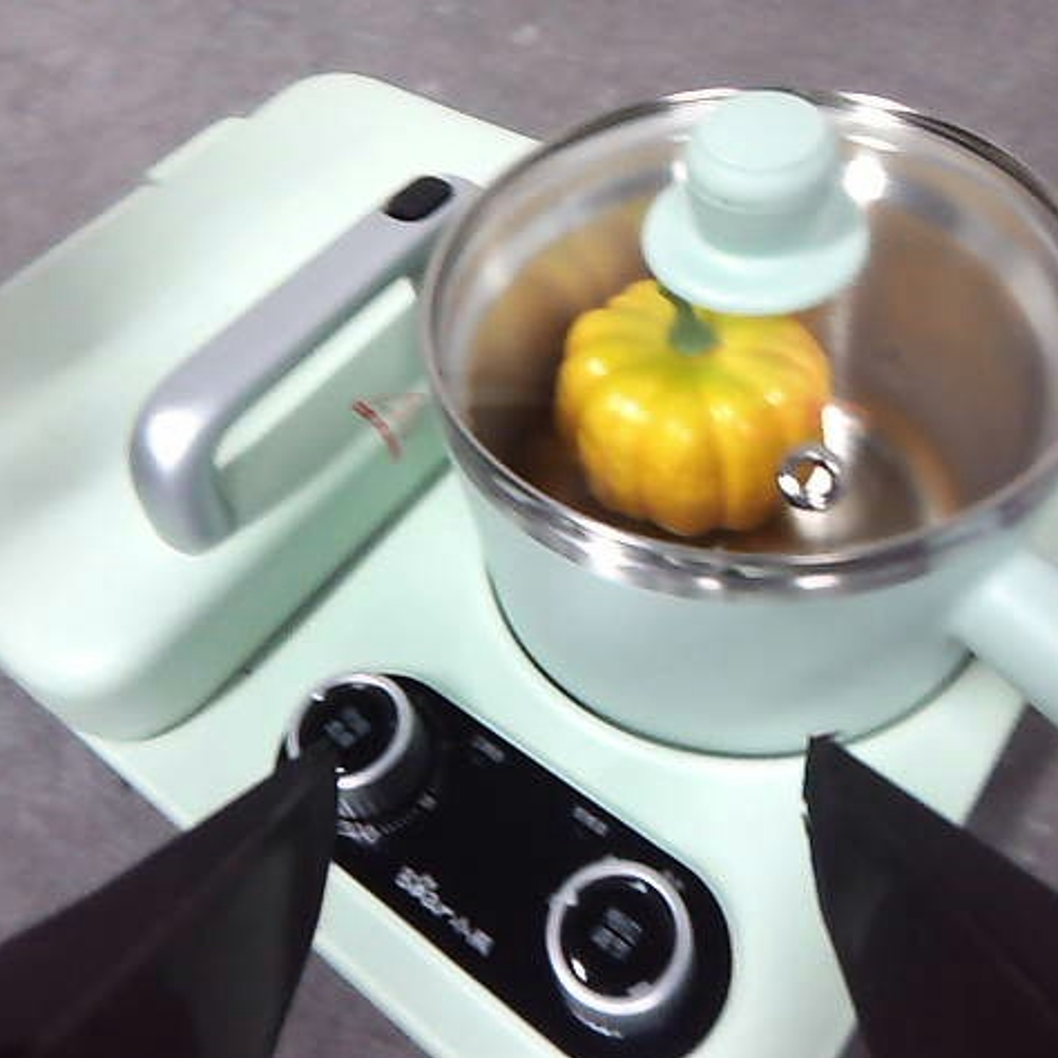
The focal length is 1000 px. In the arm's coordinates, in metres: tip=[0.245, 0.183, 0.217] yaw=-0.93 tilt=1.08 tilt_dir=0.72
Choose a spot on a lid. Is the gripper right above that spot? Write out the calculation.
Lid: at (757, 202)
Going straight down, the gripper lands at: (655, 1047)
Gap right in the picture ≈ 0.037 m
Gap up in the picture ≈ 0.126 m
Picture right, in the arm's axes = (cos(yaw), sin(yaw)) = (cos(-0.93), sin(-0.93)) = (0.598, -0.802)
Picture up, in the arm's axes = (-sin(yaw), cos(yaw)) = (0.802, 0.598)
Move = gap right * picture right + gap up * picture up = 0.037 * (0.598, -0.802) + 0.126 * (0.802, 0.598) = (0.123, 0.046) m
Target = tip + move = (0.245, 0.183) + (0.123, 0.046) = (0.368, 0.229) m
Length of the move = sqrt(0.123^2 + 0.046^2) = 0.131 m
Lined up (within 0.02 m)? 0.131 >= 0.02, so no
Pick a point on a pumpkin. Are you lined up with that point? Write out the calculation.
Pumpkin: at (695, 416)
Going straight down, the gripper lands at: (655, 1047)
Gap right in the picture ≈ 0.023 m
Gap up in the picture ≈ 0.144 m
Picture right, in the arm's axes = (cos(yaw), sin(yaw)) = (cos(-0.93), sin(-0.93)) = (0.598, -0.802)
Picture up, in the arm's axes = (-sin(yaw), cos(yaw)) = (0.802, 0.598)
Move = gap right * picture right + gap up * picture up = 0.023 * (0.598, -0.802) + 0.144 * (0.802, 0.598) = (0.129, 0.068) m
Target = tip + move = (0.245, 0.183) + (0.129, 0.068) = (0.374, 0.251) m
Length of the move = sqrt(0.129^2 + 0.068^2) = 0.146 m
Lined up (within 0.02 m)? 0.146 >= 0.02, so no
